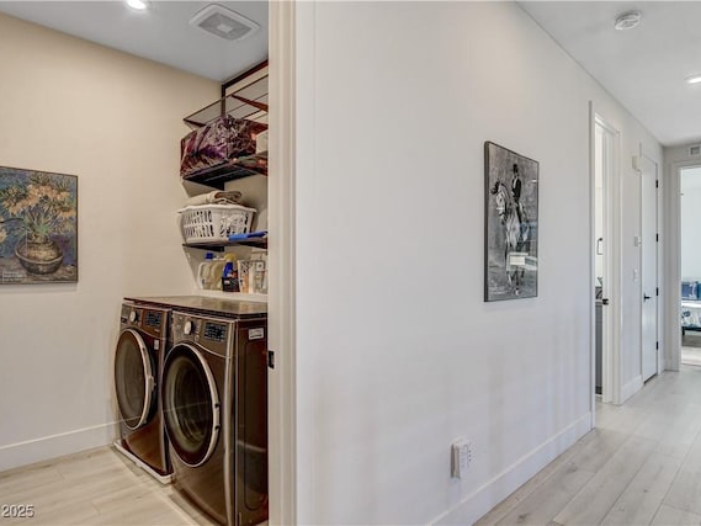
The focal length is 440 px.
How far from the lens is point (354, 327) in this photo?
4.78 feet

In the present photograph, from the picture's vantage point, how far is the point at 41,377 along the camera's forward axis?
2.56m

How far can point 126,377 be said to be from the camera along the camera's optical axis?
256cm

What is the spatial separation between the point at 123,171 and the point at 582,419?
3.48m

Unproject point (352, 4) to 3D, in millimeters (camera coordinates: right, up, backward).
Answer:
(9, 876, -1475)

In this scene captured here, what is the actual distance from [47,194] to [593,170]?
3.55 m

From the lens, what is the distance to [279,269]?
1353 millimetres

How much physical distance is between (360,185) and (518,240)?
45.6 inches

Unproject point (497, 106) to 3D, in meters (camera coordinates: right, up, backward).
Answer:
(0.73, 0.78, -2.16)

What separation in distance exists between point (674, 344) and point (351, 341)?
5.16 metres

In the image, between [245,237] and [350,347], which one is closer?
[350,347]

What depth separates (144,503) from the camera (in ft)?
6.88

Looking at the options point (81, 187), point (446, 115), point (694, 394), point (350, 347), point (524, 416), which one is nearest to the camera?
point (350, 347)

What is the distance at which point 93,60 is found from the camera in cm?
275

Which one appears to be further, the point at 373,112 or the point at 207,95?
the point at 207,95

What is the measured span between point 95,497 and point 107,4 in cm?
253

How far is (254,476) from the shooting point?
1.83 metres

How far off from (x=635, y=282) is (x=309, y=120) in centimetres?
392

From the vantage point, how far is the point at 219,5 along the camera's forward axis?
229 centimetres

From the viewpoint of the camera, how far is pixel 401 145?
164 cm

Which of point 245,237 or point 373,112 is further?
point 245,237

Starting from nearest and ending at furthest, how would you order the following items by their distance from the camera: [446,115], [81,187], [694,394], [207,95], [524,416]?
[446,115] < [524,416] < [81,187] < [207,95] < [694,394]

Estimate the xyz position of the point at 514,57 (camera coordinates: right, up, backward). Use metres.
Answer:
(0.87, 1.09, -2.30)
